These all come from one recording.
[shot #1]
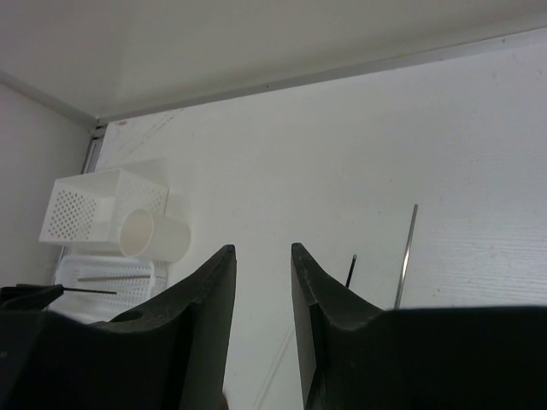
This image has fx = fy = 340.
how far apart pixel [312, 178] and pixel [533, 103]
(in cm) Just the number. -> 26
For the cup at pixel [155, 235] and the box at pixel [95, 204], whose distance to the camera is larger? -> box
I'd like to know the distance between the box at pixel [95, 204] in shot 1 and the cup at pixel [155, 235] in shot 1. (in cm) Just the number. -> 29
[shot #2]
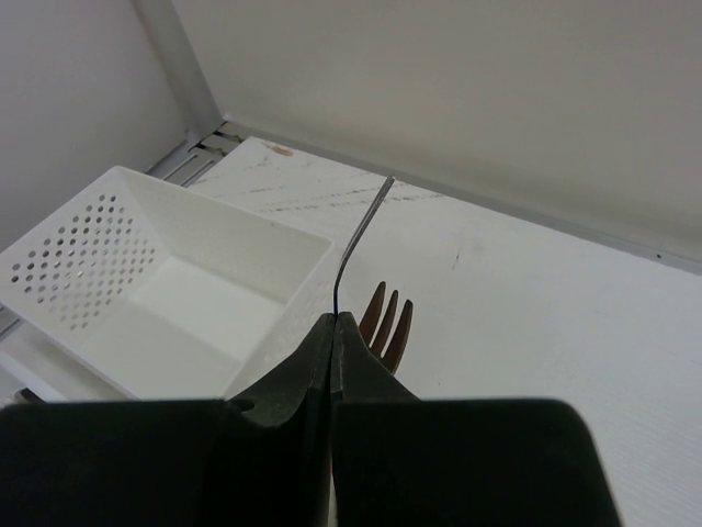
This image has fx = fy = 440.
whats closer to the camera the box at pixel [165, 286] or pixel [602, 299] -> pixel [602, 299]
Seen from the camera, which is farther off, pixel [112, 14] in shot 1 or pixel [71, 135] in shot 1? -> pixel [71, 135] in shot 1
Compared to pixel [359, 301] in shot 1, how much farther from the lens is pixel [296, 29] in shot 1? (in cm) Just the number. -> 38
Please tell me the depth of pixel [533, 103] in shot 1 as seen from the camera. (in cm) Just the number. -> 36
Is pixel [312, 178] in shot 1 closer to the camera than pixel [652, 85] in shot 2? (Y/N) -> N
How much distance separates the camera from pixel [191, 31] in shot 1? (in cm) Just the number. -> 49
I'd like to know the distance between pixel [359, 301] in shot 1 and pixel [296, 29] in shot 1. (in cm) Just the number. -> 47
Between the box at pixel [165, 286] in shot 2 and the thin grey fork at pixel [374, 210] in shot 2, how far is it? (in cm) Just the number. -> 19
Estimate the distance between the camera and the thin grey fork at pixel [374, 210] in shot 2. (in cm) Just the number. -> 40
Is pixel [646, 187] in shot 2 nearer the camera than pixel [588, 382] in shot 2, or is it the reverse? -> pixel [588, 382] in shot 2
